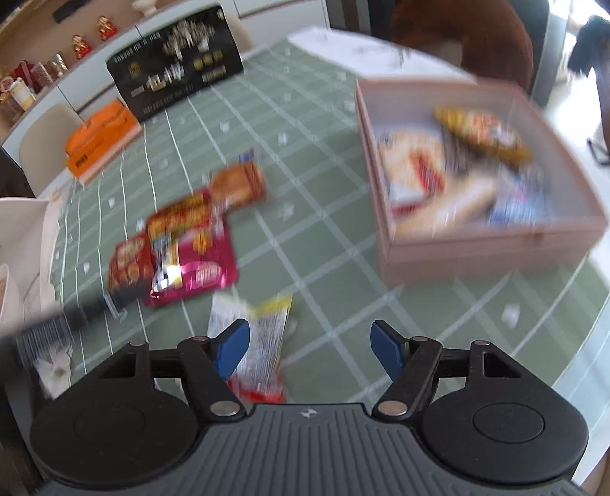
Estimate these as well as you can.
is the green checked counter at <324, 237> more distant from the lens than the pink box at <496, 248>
Yes.
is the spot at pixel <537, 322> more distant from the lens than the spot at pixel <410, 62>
No.
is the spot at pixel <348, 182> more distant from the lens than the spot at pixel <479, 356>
Yes.
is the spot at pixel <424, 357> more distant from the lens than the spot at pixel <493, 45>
No.
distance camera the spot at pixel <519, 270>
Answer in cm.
18.1 centimetres.
